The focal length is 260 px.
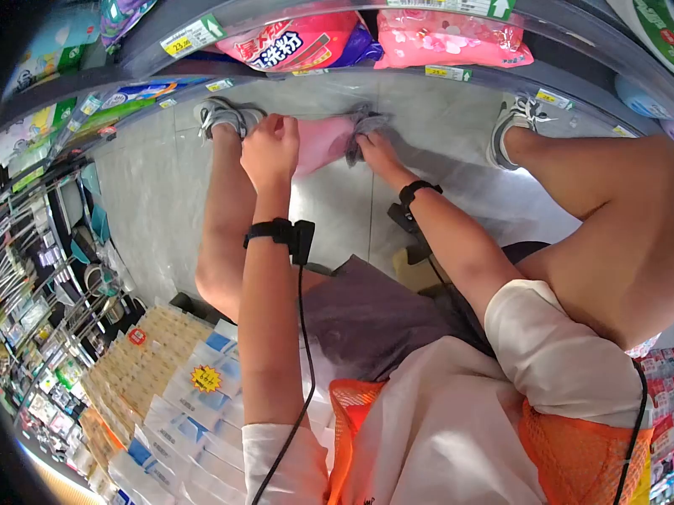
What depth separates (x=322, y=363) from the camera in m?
0.430

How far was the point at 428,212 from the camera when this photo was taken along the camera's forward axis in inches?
16.15

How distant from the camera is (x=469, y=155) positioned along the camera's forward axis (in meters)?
0.541

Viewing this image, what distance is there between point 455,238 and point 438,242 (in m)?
0.038

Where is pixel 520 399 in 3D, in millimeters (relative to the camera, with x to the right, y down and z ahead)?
(183, 155, 185)

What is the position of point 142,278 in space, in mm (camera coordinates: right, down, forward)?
(-1359, 177, 1419)

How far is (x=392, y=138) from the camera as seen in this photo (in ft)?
1.924

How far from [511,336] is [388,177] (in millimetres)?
357

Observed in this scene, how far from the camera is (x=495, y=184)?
550 mm

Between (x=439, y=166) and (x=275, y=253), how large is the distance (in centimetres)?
46.0

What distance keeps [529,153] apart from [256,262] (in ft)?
1.503

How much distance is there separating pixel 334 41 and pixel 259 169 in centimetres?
25.3

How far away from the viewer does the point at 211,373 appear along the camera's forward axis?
30.37 inches

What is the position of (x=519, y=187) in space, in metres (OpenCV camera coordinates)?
(0.467, -0.172, 0.533)

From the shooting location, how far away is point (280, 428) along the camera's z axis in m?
0.231

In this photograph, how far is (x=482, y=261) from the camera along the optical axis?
31.1cm

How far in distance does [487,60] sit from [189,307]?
4.536 ft

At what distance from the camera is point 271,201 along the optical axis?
0.370 m
